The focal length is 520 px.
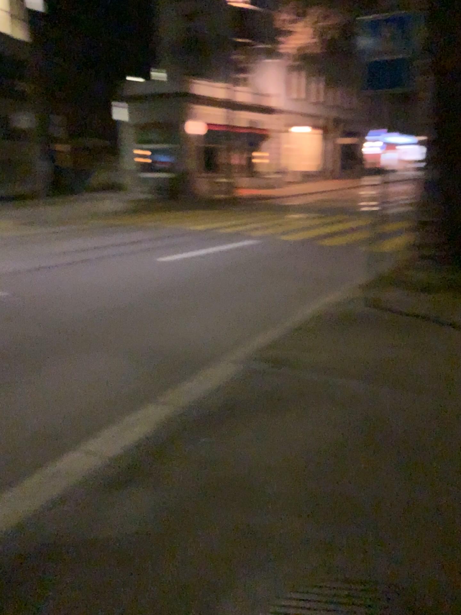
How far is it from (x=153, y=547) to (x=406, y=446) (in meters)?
1.53

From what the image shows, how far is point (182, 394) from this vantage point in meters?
3.86

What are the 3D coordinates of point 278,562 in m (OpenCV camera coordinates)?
(0.20, 1.07, 2.10)

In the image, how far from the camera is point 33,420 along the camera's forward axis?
3.58 m

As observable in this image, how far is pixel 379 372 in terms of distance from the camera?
13.1 ft

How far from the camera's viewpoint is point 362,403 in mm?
3494

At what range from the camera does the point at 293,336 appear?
488 centimetres

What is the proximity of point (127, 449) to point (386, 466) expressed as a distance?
4.79 ft

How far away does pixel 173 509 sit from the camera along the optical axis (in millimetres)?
2467

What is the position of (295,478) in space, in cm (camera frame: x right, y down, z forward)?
(34, 91, 266)

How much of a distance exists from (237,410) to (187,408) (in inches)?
14.2

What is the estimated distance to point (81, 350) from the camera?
486 centimetres

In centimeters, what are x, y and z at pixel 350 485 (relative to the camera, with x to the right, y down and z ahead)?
(61, 93, 259)

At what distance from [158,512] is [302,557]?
0.72m

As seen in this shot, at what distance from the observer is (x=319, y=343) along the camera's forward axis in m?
4.66

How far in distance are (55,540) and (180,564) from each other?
60 cm

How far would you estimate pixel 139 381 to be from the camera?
4.20 metres

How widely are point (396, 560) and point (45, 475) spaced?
1.82m
